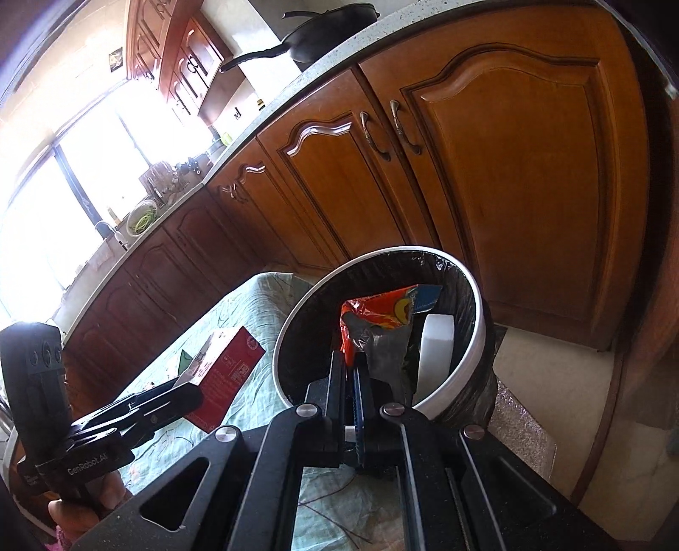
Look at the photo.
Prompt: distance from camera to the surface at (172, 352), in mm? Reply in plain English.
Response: Measured from the camera, the surface at (172, 352) is 467 millimetres away.

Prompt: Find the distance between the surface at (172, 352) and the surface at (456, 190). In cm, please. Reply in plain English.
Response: The straight-line distance between the surface at (172, 352) and the surface at (456, 190) is 66 centimetres.

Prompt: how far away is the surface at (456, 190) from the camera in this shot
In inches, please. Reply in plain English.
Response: The estimated depth of the surface at (456, 190) from the camera is 17 inches.

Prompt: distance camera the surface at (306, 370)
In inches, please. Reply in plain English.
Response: The surface at (306, 370) has a depth from the camera of 10 inches.

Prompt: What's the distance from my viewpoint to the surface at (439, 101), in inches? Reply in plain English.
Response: The z-distance from the camera to the surface at (439, 101) is 12 inches.

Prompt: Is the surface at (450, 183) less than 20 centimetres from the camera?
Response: no

